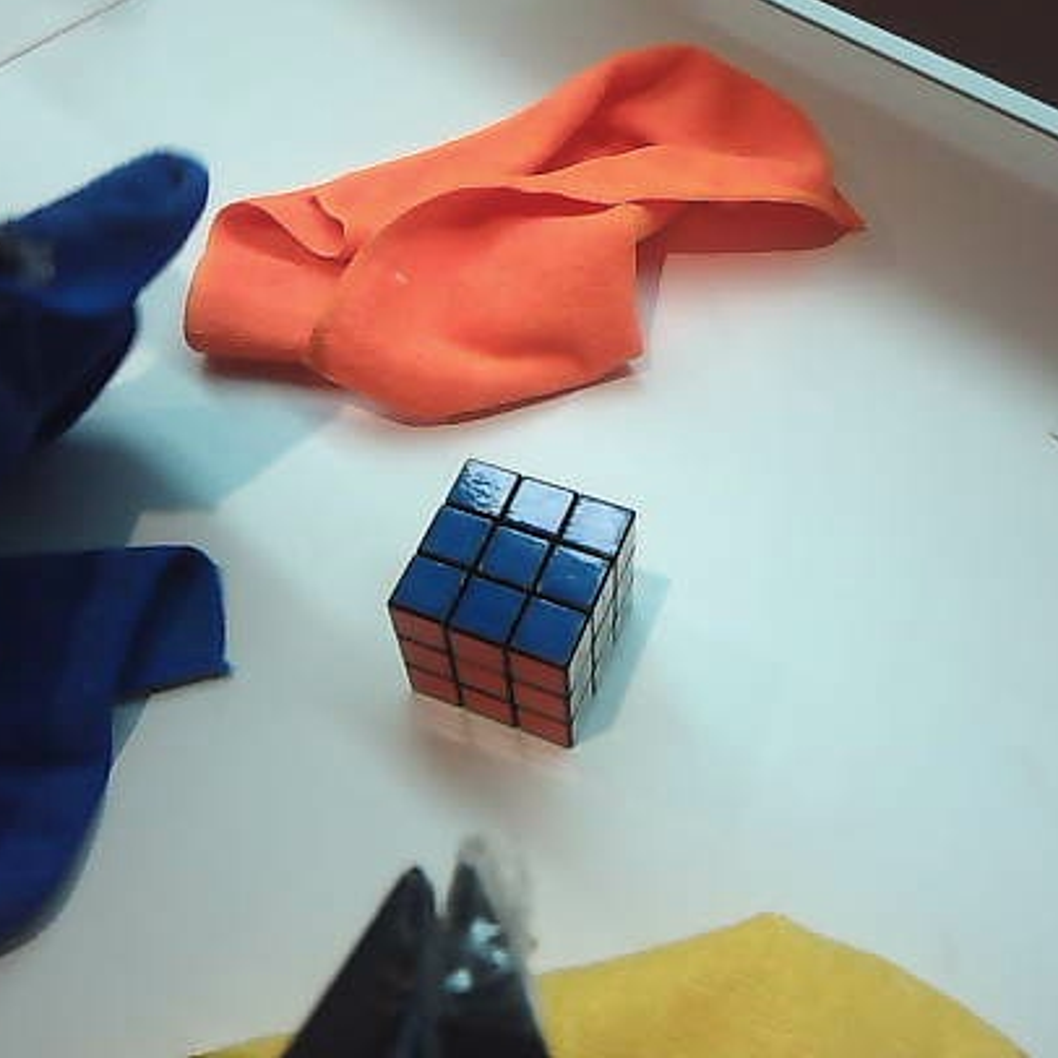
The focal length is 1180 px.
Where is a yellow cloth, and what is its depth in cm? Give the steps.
Pixel: (770, 991)
Endpoints: (540, 986), (929, 986)
Apparent size = 929 - 540 = 389 px
True size ≈ 10.0 cm
Distance from the camera = focal length * true size / apparent size = 1180 * 10.0 / 389 = 30.3 cm
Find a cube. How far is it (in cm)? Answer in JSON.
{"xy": [509, 600], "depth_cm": 34.4}
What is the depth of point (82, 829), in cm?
36.5
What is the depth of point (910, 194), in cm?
52.7
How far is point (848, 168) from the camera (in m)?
0.539
